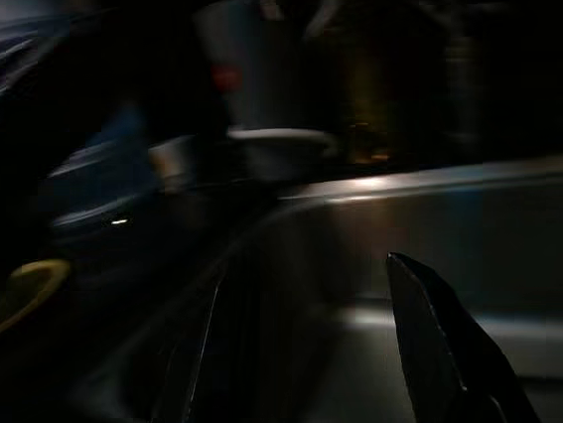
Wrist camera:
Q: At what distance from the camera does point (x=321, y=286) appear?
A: about 55.4 cm
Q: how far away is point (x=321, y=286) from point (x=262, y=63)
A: about 30.2 cm
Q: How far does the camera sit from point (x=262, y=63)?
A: about 49.8 cm
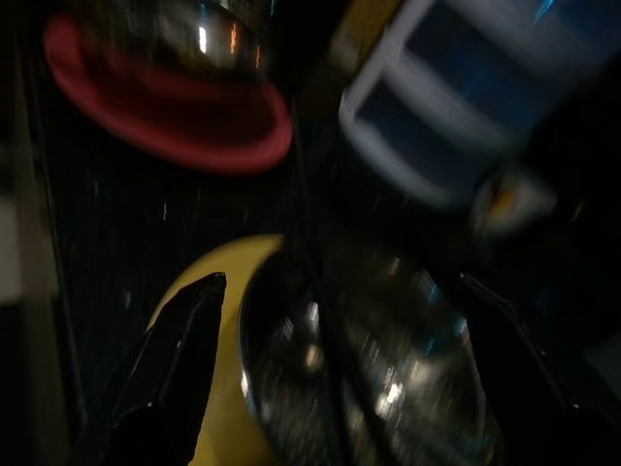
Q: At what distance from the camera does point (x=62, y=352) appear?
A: about 19.1 cm
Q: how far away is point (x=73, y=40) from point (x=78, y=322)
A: about 23.3 cm
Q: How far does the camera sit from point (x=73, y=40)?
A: about 31.0 cm
